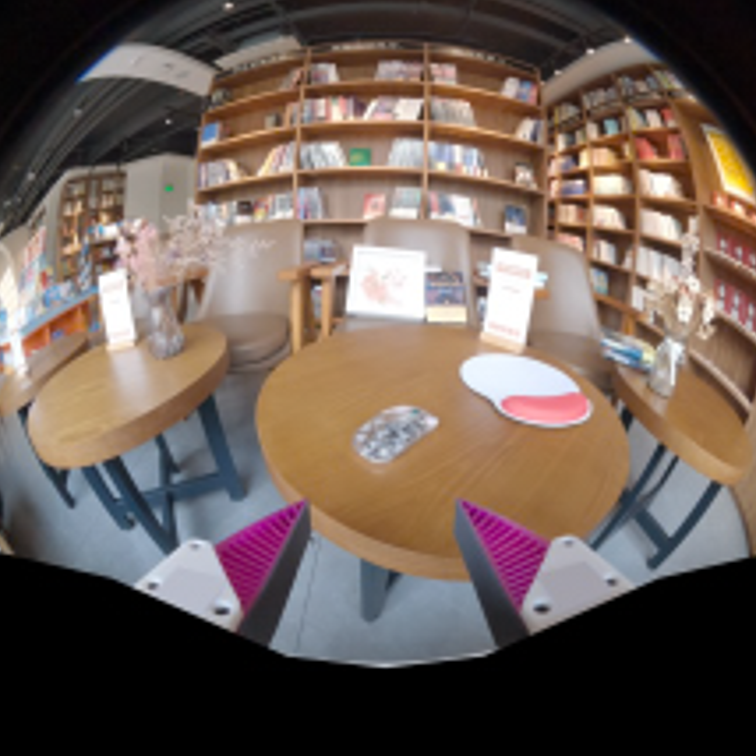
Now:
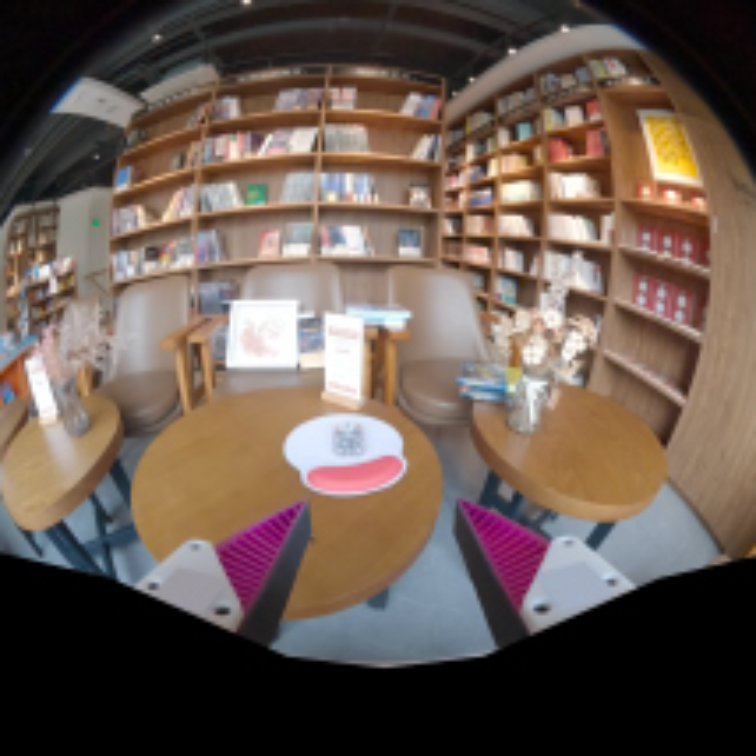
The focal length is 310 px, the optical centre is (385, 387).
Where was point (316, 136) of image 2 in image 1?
[422, 106]
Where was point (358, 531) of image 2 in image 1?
[572, 461]
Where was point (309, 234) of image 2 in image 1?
[418, 200]
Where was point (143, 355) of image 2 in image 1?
[241, 296]
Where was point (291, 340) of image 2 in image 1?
[417, 292]
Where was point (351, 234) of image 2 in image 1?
[460, 205]
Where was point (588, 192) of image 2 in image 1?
[674, 193]
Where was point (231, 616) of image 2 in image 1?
on the gripper
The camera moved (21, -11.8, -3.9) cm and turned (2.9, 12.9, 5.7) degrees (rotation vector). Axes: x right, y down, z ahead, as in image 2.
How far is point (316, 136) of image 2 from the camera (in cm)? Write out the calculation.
In image 1: (422, 106)
Lens distortion: too large to triangulate
Estimated depth ≈ 158.1 cm
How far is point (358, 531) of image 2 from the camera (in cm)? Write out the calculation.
In image 1: (572, 461)
Lens distortion: too large to triangulate
Estimated depth ≈ 41.9 cm
